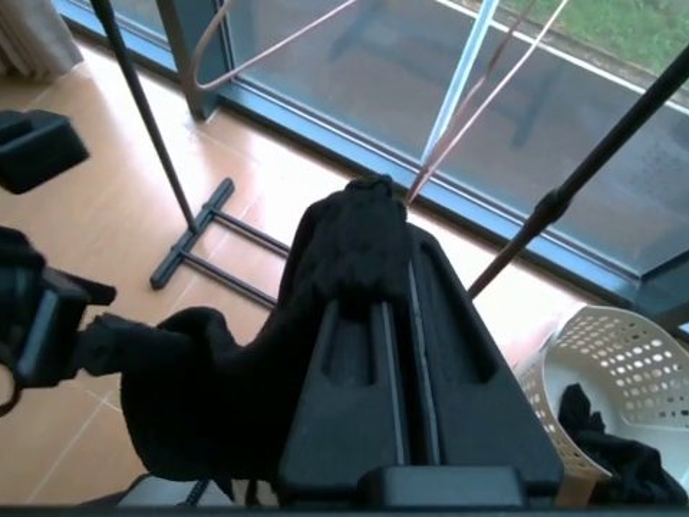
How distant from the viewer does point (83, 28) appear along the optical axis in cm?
162.7

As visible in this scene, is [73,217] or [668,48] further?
[73,217]

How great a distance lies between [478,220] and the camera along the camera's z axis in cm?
146.0

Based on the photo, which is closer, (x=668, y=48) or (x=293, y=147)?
(x=668, y=48)

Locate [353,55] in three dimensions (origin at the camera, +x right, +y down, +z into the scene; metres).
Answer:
(0.026, -0.554, 1.258)

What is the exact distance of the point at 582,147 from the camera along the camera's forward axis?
44.24 inches

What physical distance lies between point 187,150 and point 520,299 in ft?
3.820

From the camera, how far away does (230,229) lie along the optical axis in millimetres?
1414

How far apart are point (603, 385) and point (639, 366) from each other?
142 millimetres

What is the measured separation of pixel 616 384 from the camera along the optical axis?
4.137 ft

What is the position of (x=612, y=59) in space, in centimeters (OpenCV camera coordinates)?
(53.5, -39.7, 90.4)

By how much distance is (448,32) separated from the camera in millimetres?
1044

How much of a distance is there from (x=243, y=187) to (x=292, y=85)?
14.66 inches

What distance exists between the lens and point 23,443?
112.3cm

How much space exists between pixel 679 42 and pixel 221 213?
1.171 meters

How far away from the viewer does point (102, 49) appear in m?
1.644

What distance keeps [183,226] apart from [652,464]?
1330 millimetres

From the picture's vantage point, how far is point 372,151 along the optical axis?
59.89 inches

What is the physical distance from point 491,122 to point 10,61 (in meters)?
1.578

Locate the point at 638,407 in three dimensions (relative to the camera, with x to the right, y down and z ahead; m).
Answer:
(0.781, 0.396, 1.198)

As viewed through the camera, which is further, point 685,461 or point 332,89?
point 332,89
